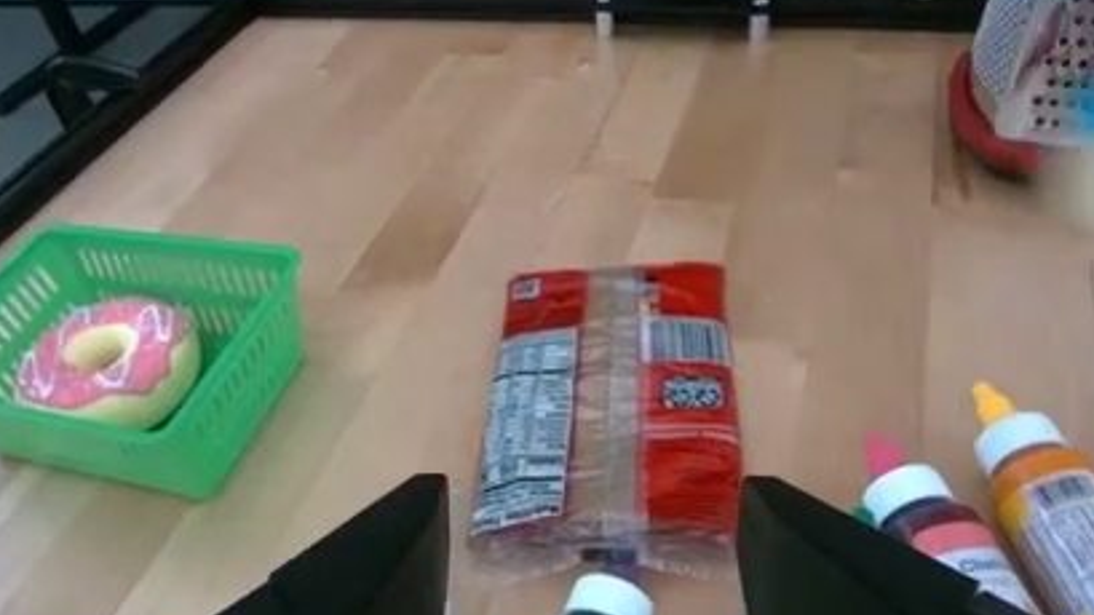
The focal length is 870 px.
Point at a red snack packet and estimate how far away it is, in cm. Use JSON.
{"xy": [613, 426], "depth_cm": 34.5}
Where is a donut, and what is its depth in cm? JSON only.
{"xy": [108, 370], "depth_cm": 38.5}
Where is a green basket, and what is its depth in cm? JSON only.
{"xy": [78, 266], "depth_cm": 43.6}
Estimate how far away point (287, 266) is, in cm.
38.1
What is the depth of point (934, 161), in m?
0.464
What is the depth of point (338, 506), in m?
0.356
